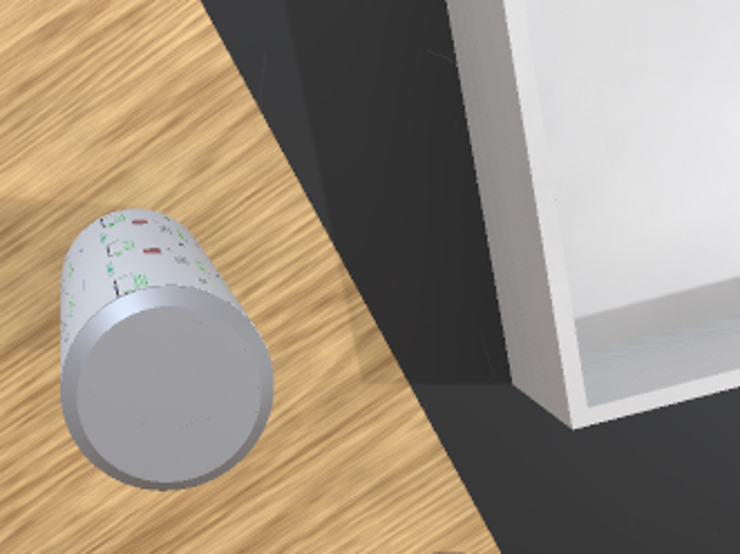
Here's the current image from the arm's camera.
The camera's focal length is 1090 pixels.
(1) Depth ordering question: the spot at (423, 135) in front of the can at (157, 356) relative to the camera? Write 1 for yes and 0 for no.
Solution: 0
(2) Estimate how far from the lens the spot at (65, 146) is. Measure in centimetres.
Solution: 37.0 centimetres
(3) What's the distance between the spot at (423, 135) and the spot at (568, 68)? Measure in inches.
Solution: 2.2 inches
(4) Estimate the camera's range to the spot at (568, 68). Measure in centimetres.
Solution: 41.0 centimetres
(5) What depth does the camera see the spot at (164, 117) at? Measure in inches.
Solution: 14.9 inches
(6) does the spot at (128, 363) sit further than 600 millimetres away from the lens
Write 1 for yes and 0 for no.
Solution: 0
